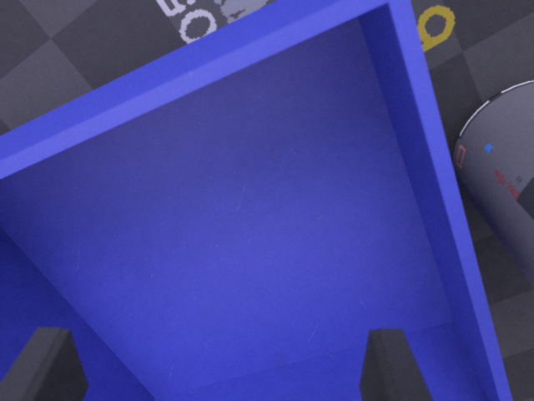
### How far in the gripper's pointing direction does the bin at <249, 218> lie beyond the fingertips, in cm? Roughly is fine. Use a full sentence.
The forward offset of the bin at <249, 218> from the gripper's fingertips along the gripper's axis is 12 cm.

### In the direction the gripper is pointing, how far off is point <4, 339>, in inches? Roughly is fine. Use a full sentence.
Counting only the direction the gripper points, point <4, 339> is ahead of the jaw tips by 3 in.

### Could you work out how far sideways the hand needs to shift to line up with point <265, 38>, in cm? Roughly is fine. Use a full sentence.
For the fingers to line up with point <265, 38>, the hand should shift 1 cm to the right.

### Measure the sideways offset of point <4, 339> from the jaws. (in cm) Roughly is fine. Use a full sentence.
Compared with the fingertips, point <4, 339> sits off to the side by 12 cm to the left.

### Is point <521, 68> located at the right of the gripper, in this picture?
Yes.

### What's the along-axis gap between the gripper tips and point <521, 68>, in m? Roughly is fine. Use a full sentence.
Ignoring sideways offset, point <521, 68> is ahead of the fingertips along the approach axis by 0.12 m.

